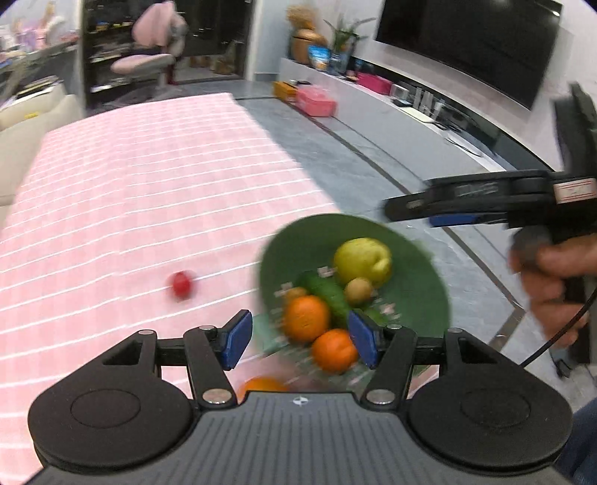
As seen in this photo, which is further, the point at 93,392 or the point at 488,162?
the point at 488,162

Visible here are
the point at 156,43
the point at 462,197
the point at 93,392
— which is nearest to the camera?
the point at 93,392

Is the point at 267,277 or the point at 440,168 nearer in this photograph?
the point at 267,277

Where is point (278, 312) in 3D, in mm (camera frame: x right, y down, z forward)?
(-24, 66, 290)

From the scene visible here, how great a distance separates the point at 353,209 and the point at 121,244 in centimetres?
97.5

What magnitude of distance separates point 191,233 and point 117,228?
0.397ft

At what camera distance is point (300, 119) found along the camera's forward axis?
1825 millimetres

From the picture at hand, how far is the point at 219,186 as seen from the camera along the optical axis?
453mm

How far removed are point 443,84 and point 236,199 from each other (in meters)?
1.638

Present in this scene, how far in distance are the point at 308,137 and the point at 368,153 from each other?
376 millimetres

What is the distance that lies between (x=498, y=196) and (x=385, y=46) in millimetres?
2091

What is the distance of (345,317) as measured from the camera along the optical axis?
278mm

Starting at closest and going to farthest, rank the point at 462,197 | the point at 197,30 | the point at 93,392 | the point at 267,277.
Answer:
the point at 93,392 < the point at 462,197 < the point at 267,277 < the point at 197,30

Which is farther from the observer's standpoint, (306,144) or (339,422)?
(306,144)

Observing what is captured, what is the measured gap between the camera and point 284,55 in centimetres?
240.9

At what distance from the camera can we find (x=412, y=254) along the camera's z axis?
0.306 metres

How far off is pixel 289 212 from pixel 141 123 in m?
0.526

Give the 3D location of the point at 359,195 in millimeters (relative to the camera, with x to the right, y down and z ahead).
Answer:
(268, -247, 1254)

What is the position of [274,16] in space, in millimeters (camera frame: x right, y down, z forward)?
(-259, -2286, 2036)

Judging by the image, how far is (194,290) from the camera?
0.307 meters

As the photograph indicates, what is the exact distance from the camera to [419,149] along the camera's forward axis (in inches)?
56.53

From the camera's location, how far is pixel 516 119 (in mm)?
1028

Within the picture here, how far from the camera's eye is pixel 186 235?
36.4cm
